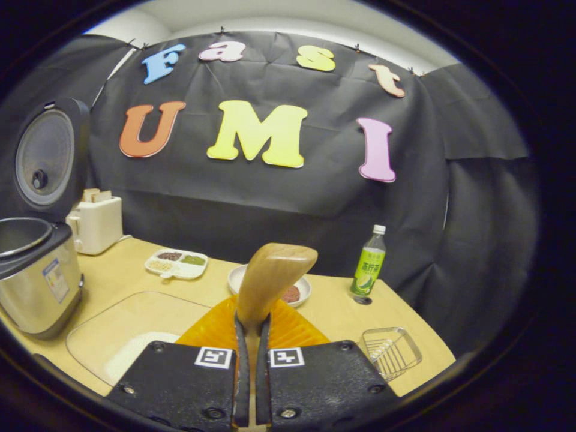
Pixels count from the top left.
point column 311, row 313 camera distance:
378 millimeters
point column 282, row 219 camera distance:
687 millimeters
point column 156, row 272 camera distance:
379 millimeters
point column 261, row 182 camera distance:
674 millimeters
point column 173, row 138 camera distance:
592 millimeters
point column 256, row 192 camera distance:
674 millimeters
